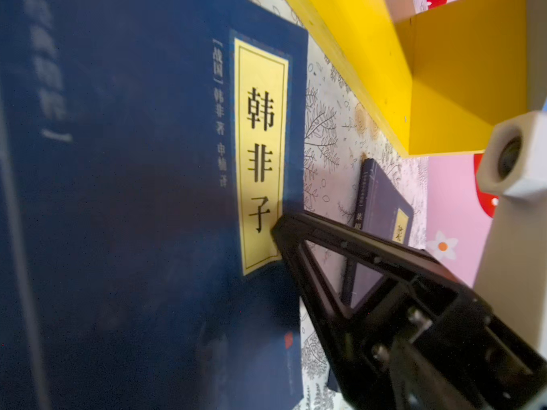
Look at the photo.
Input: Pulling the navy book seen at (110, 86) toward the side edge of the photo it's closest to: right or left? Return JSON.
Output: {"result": "left"}
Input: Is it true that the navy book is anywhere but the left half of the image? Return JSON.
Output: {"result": "no"}
